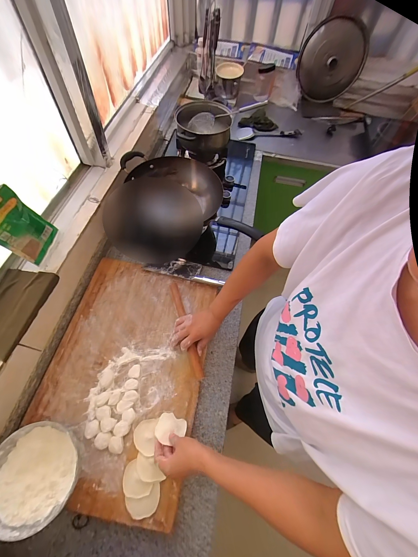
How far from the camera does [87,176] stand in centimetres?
73.5

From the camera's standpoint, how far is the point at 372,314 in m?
0.22

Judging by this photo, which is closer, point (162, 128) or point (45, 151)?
point (45, 151)

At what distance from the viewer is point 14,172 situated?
58.5cm

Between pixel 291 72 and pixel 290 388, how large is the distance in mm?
1499

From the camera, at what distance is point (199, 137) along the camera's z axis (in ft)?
2.66

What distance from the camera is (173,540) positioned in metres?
0.47

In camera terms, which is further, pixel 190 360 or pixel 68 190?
pixel 68 190

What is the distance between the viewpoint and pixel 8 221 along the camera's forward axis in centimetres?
51.3

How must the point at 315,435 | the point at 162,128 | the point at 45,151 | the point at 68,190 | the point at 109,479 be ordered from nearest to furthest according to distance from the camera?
the point at 315,435 < the point at 109,479 < the point at 45,151 < the point at 68,190 < the point at 162,128

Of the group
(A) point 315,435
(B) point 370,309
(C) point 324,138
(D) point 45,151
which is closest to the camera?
(B) point 370,309

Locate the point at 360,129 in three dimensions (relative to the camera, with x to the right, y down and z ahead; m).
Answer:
(0.800, -0.786, 1.181)

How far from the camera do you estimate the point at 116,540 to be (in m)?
0.46

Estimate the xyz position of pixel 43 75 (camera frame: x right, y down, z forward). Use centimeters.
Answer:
(-40.1, -49.1, 54.0)

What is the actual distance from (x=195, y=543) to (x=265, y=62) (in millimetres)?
1849

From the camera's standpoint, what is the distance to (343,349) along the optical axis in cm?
25.6

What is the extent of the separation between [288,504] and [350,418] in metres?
0.21

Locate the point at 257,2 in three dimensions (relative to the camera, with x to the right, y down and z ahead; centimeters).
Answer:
(21.7, -122.8, 99.6)

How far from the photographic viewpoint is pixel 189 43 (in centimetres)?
117.1

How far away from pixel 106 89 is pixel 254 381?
149.4 cm

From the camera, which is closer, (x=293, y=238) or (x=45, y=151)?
(x=293, y=238)

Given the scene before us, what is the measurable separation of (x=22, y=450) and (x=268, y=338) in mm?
561

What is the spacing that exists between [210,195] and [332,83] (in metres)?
1.08
